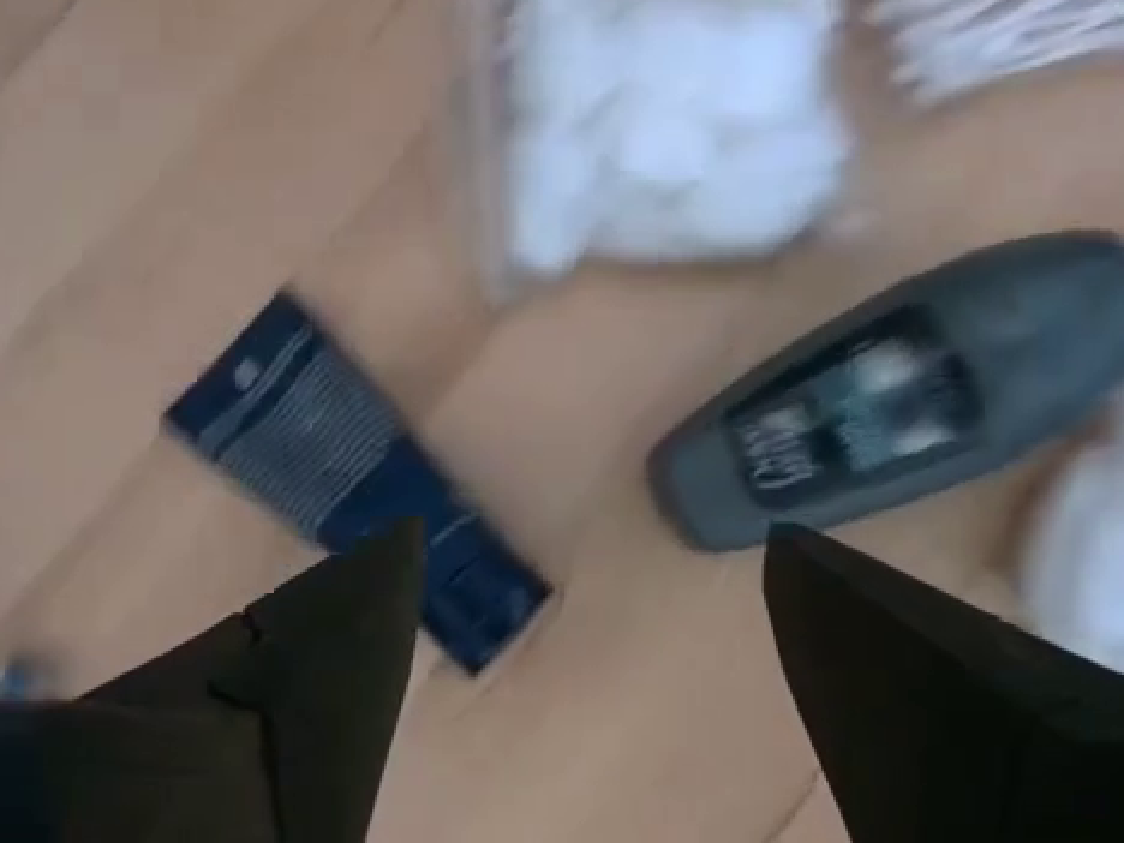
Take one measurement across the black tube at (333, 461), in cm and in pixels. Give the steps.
Real size ≈ 10.0 cm
Edge pixels: (222, 355), (516, 635)
Size in pixels = √((516 − 222)² + (635 − 355)²) = 406 px
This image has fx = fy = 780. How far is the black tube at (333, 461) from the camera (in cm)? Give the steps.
Depth = focal length × real size / size in pixels = 780 × 10.0 / 406 = 19.2 cm
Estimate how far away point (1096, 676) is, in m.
0.06
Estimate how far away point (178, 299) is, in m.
0.20
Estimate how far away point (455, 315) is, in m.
0.20
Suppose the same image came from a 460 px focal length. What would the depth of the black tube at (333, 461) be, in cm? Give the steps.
Depth = focal length × real size / size in pixels = 460 × 10.0 / 406 = 11.3 cm
